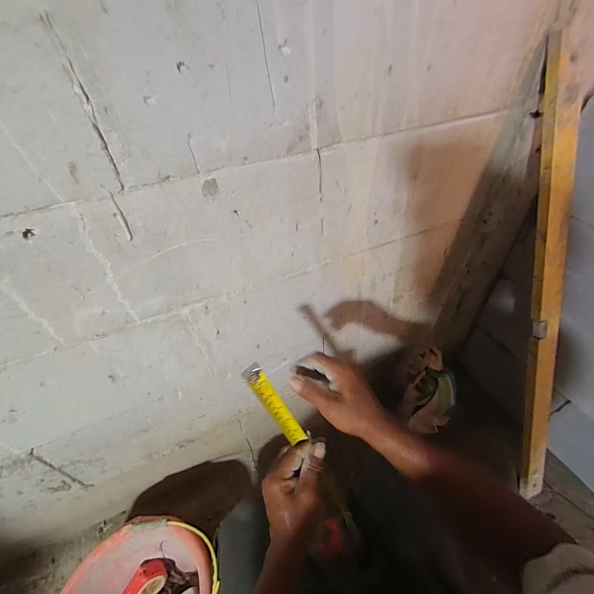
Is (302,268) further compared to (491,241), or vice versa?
(491,241)

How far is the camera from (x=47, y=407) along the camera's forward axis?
1.684 ft

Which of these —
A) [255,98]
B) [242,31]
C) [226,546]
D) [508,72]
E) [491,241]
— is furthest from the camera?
[491,241]

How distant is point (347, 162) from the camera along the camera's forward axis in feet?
1.470

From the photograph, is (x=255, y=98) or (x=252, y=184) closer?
(x=255, y=98)

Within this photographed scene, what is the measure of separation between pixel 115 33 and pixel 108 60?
0.023 meters

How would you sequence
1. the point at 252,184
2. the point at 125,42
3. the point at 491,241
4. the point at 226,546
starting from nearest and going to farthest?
the point at 125,42 → the point at 252,184 → the point at 226,546 → the point at 491,241

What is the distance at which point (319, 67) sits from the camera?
0.358 metres

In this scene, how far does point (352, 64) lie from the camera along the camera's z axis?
0.369m

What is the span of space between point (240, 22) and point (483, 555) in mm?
702

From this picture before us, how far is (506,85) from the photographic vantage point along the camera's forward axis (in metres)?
0.479

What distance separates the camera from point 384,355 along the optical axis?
0.876 metres

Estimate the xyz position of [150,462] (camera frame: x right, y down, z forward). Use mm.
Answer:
(-359, 404, 737)

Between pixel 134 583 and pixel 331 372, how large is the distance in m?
0.715

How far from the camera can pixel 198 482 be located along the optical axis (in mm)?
839

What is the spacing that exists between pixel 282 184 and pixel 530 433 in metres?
0.785

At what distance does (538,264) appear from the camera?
1.852ft

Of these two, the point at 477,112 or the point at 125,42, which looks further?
the point at 477,112

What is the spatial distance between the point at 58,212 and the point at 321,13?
367mm

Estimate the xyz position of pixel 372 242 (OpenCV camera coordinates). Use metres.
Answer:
(0.143, -0.104, 0.573)

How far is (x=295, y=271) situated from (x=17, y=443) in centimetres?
57.8

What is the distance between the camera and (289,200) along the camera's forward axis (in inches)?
17.81

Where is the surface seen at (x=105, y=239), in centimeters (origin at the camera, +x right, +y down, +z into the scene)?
(-24.1, -7.3, 38.0)
